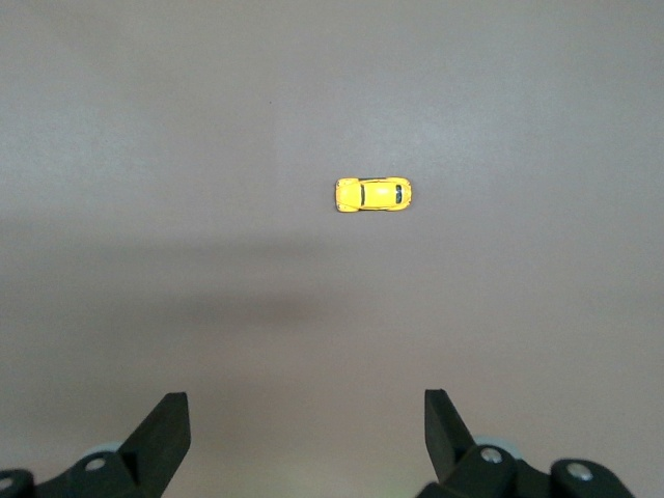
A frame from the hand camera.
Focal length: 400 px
> Looking at this photo, what's the depth of pixel (462,159)? Roughly is fine.
It's roughly 57cm from the lens.
> How much more remote from the camera is pixel (274,450) than pixel (142,431)? Roughly is fine.
53cm farther.
> How far is pixel (231,331) located from pixel (45,138)? Roughly is fine.
It's about 40cm.
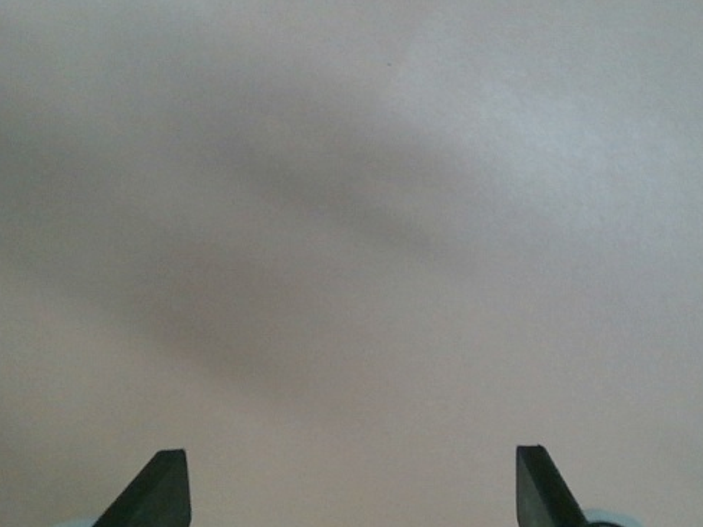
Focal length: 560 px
> Looking at this photo, what's the depth of pixel (128,352)? Roughly is fine.
It's roughly 61cm from the lens.
> How much more remote from the camera is pixel (15,187) than pixel (696,284)? Roughly is fine.
11cm farther.
> How far is pixel (288,356) located from pixel (128,352)? Roughly is fine.
It's about 18cm.
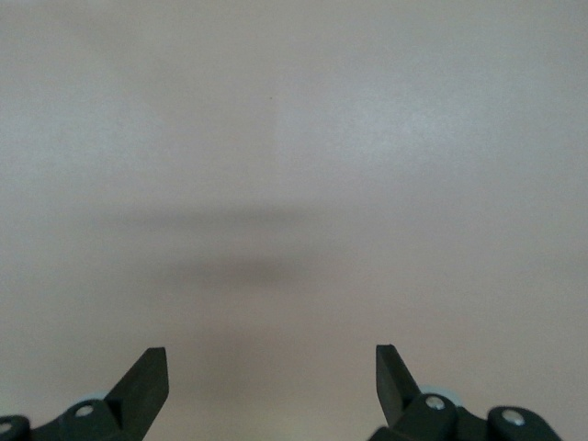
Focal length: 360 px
> Looking at this photo, what's the depth of pixel (196,299)? Roughly is fine.
It's roughly 61cm from the lens.
> How far is pixel (313,126) located from pixel (305,135)? Roughly is fine.
It's about 2cm.
